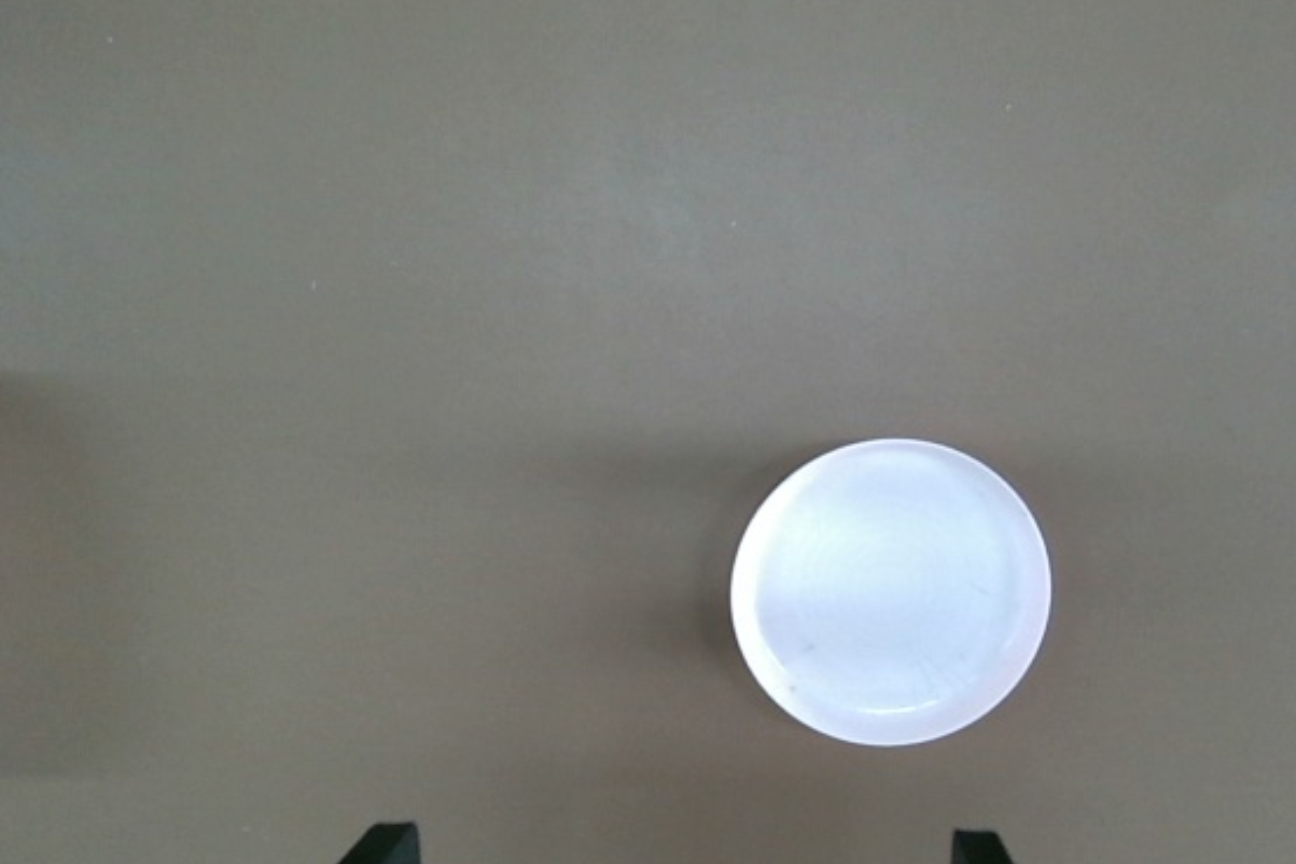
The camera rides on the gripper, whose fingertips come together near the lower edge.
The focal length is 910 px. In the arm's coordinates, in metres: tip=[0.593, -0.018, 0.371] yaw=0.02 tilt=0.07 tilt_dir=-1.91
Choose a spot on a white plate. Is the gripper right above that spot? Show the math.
White plate: pixel (890, 575)
Where the gripper would land: (743, 508)
Offset right in the image ≈ 0.087 m
Offset up in the image ≈ -0.041 m
Image right, in the arm's axes = (cos(yaw), sin(yaw)) = (cos(0.02), sin(0.02)) = (1.000, 0.020)
Image up, in the arm's axes = (-sin(yaw), cos(yaw)) = (-0.020, 1.000)
Move = offset right × image right + offset up × image up = 0.087 × (1.000, 0.020) + (-0.041) × (-0.020, 1.000) = (0.088, -0.039) m
New position = tip + move = (0.593, -0.018) + (0.088, -0.039) = (0.681, -0.057) m
Length of the move = √(0.088² + (-0.039)²) = 0.096 m
Lined up (within 0.02 m)? 0.096 ≥ 0.02, so no
